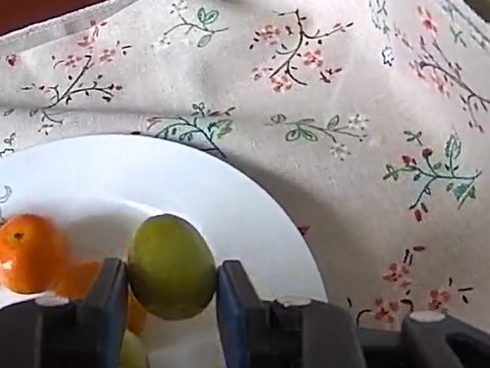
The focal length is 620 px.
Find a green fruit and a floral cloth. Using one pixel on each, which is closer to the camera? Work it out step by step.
Green fruit: at (173, 269), depth ≈ 13.9 cm
Floral cloth: at (440, 175), depth ≈ 23.2 cm
Compare the depths: 13.9 < 23.2
Closer to the camera: green fruit
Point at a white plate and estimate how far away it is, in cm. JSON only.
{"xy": [100, 187], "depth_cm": 26.8}
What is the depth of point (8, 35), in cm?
35.4
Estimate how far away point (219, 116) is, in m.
0.286
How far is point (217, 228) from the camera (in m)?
0.239
